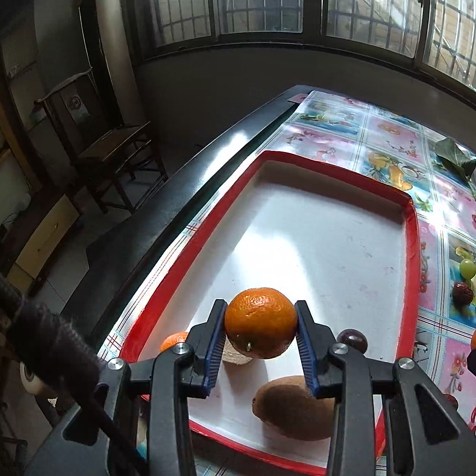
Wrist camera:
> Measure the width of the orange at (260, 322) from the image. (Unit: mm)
Around 34 millimeters across.
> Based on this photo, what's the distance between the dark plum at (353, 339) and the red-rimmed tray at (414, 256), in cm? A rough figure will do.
roughly 11 centimeters
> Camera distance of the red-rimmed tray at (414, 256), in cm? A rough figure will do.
Roughly 19 centimeters from the viewpoint.
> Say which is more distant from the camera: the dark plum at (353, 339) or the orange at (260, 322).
The dark plum.
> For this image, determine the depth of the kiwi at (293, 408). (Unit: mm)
Its depth is about 107 millimeters.
